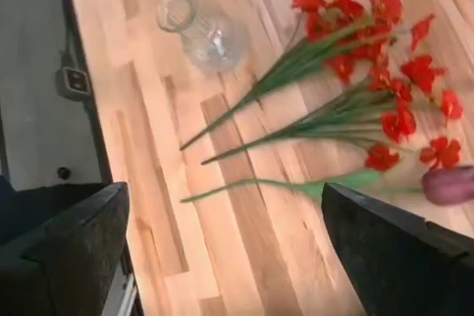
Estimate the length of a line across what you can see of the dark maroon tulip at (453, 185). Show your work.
Real span ≈ 3.2 cm
Opposite edges: (451, 169), (456, 203)
Span in pixels = √((456 − 451)² + (203 − 169)²) = 34 px
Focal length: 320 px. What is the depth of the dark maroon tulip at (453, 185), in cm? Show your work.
Depth = focal length × real span ÷ span in pixels = 320 × 3.2 ÷ 34 = 30.1 cm
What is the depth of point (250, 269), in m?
0.407
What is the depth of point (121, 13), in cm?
54.3
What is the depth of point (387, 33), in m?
0.356
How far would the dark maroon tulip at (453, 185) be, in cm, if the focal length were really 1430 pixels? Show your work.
Depth = focal length × real span ÷ span in pixels = 1430 × 3.2 ÷ 34 = 134.6 cm
